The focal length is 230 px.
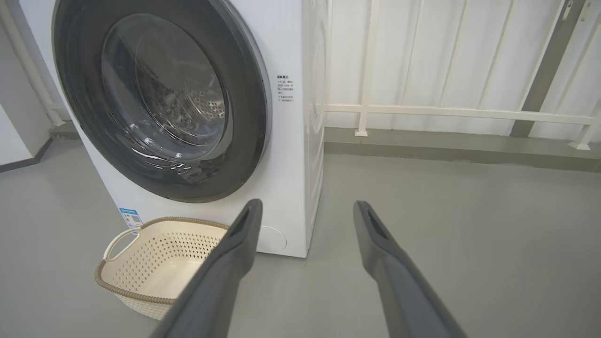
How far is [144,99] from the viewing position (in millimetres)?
528

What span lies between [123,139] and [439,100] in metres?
1.268

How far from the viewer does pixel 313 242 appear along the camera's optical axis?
2.288ft

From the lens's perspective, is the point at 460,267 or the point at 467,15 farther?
the point at 467,15

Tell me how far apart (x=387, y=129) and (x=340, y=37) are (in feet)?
1.778

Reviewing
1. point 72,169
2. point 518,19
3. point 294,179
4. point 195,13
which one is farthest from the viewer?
point 72,169

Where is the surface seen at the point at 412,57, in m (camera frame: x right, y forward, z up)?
(0.522, 1.052, 0.522)

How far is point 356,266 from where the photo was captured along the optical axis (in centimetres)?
61.3

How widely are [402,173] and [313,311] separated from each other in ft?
2.486

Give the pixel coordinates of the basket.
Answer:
(118, 286)

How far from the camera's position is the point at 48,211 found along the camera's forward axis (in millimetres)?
851

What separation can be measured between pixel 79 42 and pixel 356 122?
112.7 cm

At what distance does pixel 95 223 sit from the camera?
0.786 m

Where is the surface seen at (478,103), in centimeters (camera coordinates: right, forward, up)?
(84.6, 106.8, 31.6)

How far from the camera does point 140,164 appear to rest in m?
0.512

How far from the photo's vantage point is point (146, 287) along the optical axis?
577 mm

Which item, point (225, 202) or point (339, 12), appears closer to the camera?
point (225, 202)

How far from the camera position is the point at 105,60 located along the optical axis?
452mm
